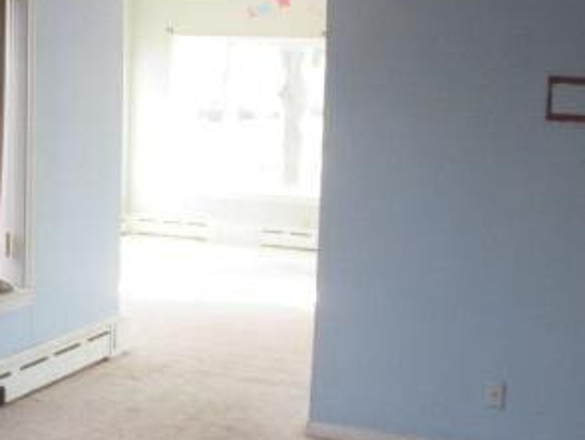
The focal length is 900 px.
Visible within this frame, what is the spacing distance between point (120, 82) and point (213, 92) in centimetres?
363

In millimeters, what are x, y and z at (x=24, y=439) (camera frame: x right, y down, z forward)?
(-1137, 926, 3883)

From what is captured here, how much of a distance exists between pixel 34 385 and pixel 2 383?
0.24 meters

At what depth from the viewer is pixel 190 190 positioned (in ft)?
28.6

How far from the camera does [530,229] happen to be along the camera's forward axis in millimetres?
3631

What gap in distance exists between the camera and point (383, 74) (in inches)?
148

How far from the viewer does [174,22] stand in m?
8.57

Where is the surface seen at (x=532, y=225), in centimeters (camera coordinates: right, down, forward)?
(96, 2, 363)

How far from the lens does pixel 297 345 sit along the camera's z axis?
5.39m

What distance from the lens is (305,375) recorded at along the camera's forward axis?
4.85 meters

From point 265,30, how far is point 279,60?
31cm

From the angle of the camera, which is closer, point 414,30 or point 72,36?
point 414,30

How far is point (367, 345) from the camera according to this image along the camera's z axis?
12.9 ft

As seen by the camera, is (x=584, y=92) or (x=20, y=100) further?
(x=20, y=100)

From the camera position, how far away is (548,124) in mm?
3557

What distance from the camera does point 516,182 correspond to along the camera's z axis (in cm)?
362

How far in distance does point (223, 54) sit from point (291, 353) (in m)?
4.07

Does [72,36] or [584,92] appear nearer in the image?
[584,92]

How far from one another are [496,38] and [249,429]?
2.01 meters

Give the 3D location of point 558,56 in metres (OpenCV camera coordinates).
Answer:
(1.05, -0.65, 3.52)

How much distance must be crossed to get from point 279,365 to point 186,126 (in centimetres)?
420
